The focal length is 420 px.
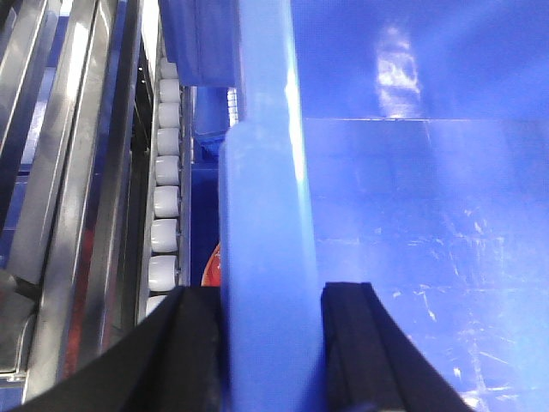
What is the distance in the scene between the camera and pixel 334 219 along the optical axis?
0.966ft

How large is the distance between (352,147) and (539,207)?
142 mm

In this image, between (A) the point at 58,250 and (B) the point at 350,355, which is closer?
(B) the point at 350,355

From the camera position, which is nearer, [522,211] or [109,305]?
[522,211]

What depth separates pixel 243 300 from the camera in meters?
0.09

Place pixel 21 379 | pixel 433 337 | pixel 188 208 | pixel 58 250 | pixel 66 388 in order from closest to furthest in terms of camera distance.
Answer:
pixel 66 388, pixel 433 337, pixel 21 379, pixel 58 250, pixel 188 208

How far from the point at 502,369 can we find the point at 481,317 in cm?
3.2

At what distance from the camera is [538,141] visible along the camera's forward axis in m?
0.33

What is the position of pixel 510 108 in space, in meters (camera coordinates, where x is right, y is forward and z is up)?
(0.181, 0.312, 0.058)

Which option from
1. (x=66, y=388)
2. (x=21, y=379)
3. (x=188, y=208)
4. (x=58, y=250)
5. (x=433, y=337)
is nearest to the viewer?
(x=66, y=388)

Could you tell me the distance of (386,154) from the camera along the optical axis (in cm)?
31.0

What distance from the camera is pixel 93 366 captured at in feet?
0.24

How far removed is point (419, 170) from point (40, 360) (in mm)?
310

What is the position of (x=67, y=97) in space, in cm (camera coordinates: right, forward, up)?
(-20.0, 43.5, 9.2)

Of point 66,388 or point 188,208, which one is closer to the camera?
point 66,388

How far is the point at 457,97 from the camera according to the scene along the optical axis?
29.9 cm

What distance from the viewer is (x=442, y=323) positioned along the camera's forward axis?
0.884ft

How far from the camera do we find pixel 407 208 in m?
0.30

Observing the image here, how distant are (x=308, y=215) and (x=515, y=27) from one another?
22.4 centimetres

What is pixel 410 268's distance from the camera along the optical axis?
0.28 meters

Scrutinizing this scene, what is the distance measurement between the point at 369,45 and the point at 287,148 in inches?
6.91

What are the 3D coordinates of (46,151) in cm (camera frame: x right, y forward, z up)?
(-20.2, 39.8, 3.4)

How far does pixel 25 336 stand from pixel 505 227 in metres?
0.35
